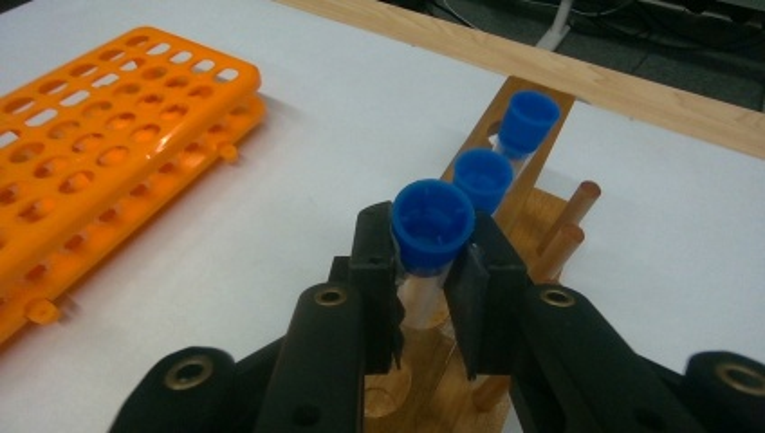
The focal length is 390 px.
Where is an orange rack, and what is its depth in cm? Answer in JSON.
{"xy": [119, 123], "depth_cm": 24.3}
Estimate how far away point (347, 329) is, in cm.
6.3
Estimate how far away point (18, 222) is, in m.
0.192
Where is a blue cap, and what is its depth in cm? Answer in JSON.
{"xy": [433, 215], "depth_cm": 8.9}
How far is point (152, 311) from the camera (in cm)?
21.6
